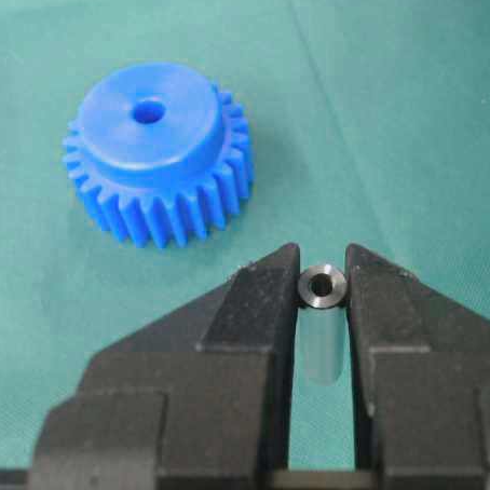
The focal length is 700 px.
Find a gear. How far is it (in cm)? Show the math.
Position in the image: (157, 160)
Opposite edges: (65, 164), (250, 146)
Apparent size = √((250 − 65)² + (164 − 146)²) = 186 px
Physical size ≈ 7.8 cm
Depth = focal length × physical size ÷ apparent size = 700 × 7.8 ÷ 186 = 29.4 cm
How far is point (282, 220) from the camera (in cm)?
31.4
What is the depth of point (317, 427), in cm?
26.3
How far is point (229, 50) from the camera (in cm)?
37.3
